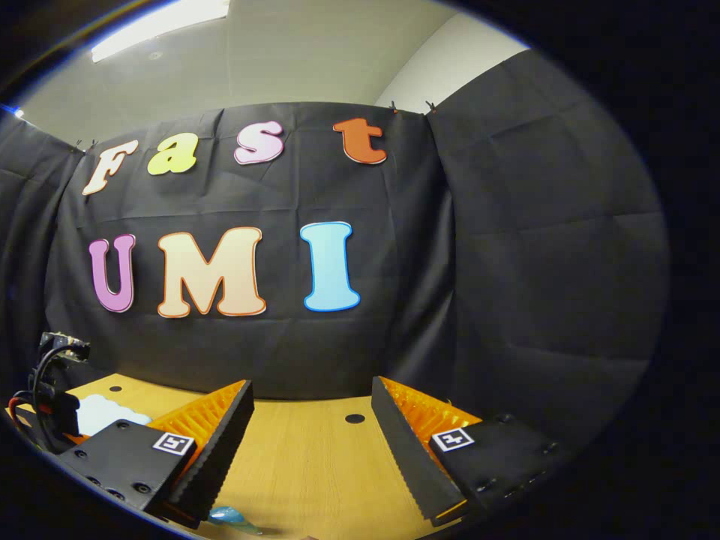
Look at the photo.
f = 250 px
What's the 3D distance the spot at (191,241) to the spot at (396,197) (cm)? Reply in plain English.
Somewhere around 71.7 cm.

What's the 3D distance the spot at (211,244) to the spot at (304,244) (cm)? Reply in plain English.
Somewhere around 30.3 cm.

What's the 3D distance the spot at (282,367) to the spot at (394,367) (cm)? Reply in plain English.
Somewhere around 38.3 cm.

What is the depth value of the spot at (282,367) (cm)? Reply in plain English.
I'd estimate 66.1 cm.

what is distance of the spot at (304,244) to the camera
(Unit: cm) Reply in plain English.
73.5 cm from the camera.

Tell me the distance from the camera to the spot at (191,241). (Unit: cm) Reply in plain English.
It's 62.2 cm away.

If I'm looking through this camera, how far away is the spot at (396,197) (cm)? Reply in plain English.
The depth is 81.8 cm.

